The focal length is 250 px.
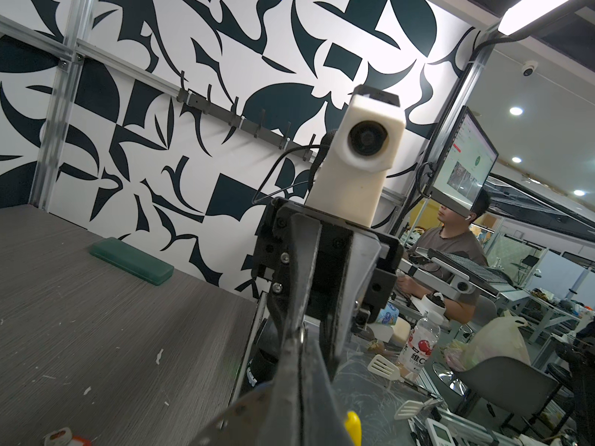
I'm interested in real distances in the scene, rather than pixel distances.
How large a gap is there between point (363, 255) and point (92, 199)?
36.38 inches

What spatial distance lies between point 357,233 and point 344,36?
718 mm

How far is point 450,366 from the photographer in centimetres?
125.7

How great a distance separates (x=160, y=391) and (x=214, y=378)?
0.317 feet

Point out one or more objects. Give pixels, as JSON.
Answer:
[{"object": "red key", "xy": [63, 438]}]

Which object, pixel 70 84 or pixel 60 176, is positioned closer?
pixel 70 84

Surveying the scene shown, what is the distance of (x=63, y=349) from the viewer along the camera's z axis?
0.418 m

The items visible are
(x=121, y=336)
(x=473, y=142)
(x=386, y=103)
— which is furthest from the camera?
(x=473, y=142)

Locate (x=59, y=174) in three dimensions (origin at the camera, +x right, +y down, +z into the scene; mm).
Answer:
(-722, -138, 753)

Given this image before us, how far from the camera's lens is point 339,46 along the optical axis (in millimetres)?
678

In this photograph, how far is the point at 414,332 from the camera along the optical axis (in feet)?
2.456

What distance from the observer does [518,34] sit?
1.726 ft

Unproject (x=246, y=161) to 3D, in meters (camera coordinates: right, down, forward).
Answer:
(-0.152, -0.174, 0.740)

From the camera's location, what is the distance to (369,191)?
0.168m

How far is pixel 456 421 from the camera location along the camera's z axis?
639 mm

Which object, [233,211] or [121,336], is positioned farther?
[233,211]

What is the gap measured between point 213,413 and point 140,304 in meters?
0.285

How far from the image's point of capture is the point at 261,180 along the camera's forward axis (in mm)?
752
